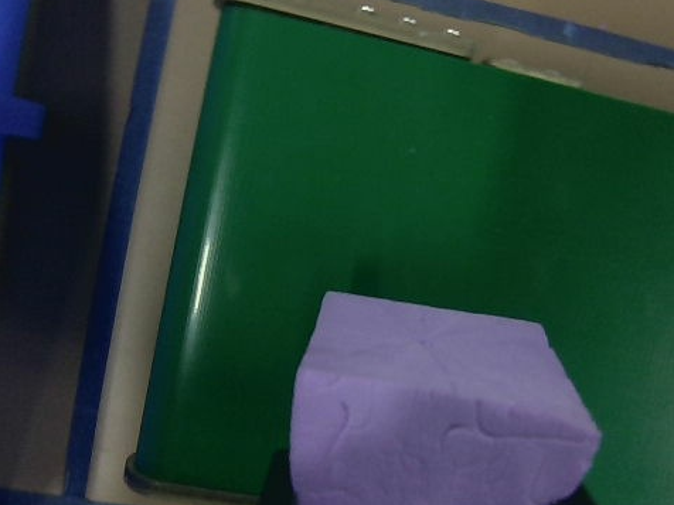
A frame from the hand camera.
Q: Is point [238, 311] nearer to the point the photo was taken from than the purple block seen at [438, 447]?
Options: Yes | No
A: No
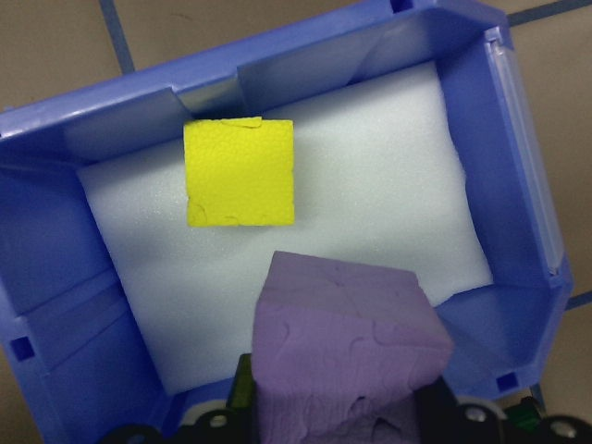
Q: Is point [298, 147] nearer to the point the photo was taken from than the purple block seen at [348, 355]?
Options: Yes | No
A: No
